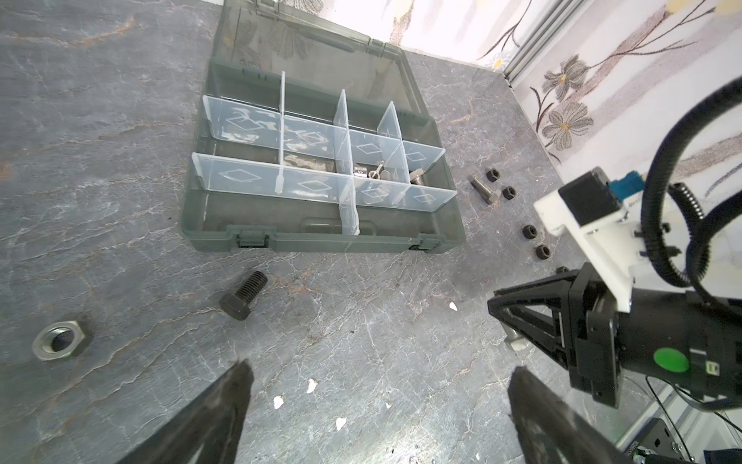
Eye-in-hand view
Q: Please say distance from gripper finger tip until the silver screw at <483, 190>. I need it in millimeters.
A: 408mm from the fingertips.
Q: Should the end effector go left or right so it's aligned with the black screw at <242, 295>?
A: Left for the black screw at <242, 295>.
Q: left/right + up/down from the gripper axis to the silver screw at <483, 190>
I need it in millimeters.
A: It's 183mm right and 56mm down.
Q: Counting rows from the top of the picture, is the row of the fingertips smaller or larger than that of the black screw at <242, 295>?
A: The row number is larger for the fingertips.
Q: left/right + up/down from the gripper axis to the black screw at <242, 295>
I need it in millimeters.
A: You'd move 120mm left and 65mm down.
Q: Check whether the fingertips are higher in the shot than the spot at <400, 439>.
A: Yes.
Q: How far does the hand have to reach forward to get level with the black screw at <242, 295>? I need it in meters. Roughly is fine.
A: Close to 0.12m.
